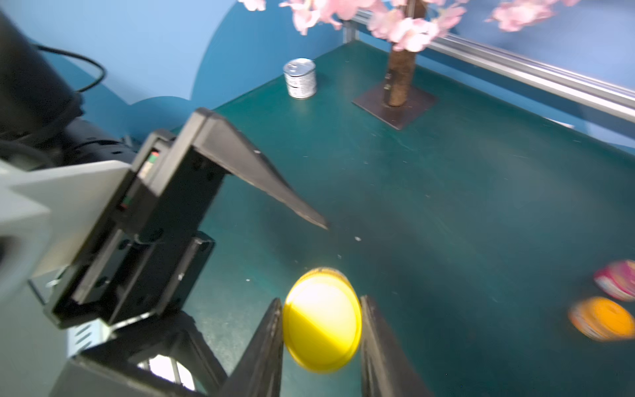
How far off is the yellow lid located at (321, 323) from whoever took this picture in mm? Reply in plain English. The yellow lid located at (321, 323) has a depth from the camera of 88 mm.
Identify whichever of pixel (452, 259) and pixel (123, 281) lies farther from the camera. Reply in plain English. As for pixel (452, 259) and pixel (123, 281), the farther away is pixel (452, 259).
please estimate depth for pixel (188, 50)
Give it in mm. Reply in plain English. Pixel (188, 50) is at a depth of 512 mm.
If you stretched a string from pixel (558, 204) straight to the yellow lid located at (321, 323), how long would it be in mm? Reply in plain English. Straight-line distance, pixel (558, 204) to the yellow lid located at (321, 323): 464 mm.
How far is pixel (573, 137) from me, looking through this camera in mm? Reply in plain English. The image puts pixel (573, 137) at a depth of 429 mm.
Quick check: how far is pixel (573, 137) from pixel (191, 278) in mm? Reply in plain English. The segment joining pixel (573, 137) and pixel (191, 278) has a length of 659 mm.
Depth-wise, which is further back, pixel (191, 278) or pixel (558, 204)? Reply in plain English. Depth comparison of pixel (191, 278) and pixel (558, 204): the farther is pixel (558, 204).
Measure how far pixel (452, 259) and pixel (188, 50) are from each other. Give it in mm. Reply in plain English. Pixel (188, 50) lies at a distance from pixel (452, 259) of about 656 mm.
